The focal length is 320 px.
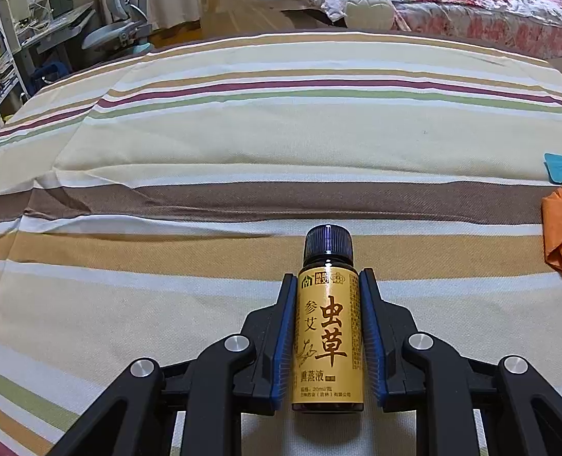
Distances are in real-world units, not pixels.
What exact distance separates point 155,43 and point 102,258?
281.8 cm

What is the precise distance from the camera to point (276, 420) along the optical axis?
0.100 meters

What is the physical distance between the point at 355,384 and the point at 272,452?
42 millimetres

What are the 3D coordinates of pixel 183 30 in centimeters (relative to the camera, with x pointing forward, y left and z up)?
(231.6, 93.0, 170.8)

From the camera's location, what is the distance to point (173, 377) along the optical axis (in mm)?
75

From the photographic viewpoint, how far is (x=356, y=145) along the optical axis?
183 mm

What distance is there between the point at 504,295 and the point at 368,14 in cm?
53.4

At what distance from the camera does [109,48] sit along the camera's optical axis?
1675 mm

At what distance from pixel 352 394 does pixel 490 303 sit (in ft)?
0.251

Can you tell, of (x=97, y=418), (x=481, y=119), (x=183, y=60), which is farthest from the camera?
(x=183, y=60)

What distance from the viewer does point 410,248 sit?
0.136 m

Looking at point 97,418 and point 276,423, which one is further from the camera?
point 276,423

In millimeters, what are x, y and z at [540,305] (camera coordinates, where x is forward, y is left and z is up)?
(106, -117, -39)

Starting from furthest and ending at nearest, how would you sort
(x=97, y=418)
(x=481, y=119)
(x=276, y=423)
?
1. (x=481, y=119)
2. (x=276, y=423)
3. (x=97, y=418)

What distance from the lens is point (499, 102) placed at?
0.671 feet

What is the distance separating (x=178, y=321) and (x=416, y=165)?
0.149 m

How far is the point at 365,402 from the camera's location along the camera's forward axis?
0.101m

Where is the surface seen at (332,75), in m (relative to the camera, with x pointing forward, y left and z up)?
(0.243, -0.041, 0.129)

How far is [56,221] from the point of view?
17.1 cm

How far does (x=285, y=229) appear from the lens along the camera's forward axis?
151 millimetres

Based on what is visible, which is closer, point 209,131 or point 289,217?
point 289,217

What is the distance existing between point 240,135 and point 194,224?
2.89 inches
